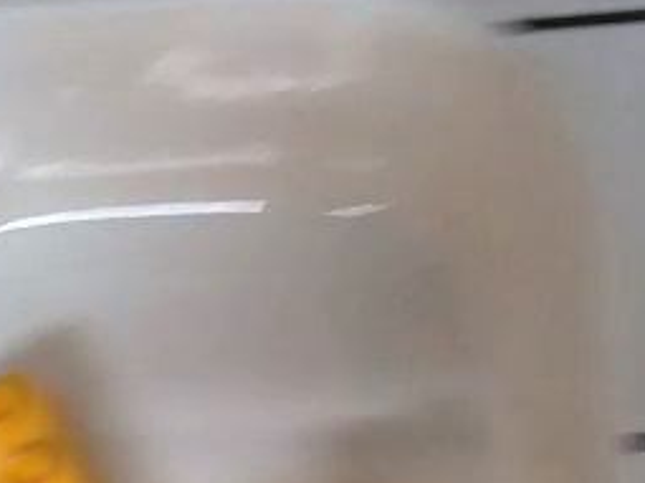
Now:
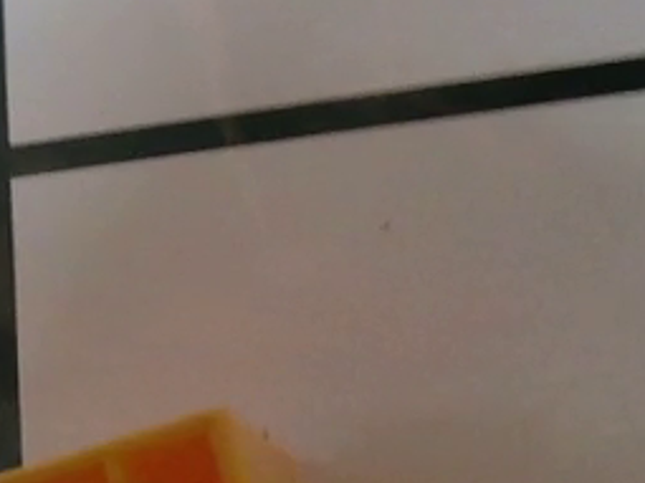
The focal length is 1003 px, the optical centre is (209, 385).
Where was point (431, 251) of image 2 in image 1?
out of view
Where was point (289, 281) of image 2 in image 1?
out of view
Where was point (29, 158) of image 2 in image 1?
out of view
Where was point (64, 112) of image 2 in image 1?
out of view
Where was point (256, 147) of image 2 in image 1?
out of view
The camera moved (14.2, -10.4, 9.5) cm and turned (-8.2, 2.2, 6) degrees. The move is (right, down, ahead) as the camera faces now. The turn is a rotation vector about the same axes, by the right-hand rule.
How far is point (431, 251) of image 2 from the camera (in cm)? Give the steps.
Match in image 1: out of view, so can't triangulate
Depth by eye ≈ 10.3 cm
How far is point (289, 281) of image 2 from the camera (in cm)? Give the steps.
Match in image 1: out of view, so can't triangulate
Depth by eye ≈ 10.5 cm
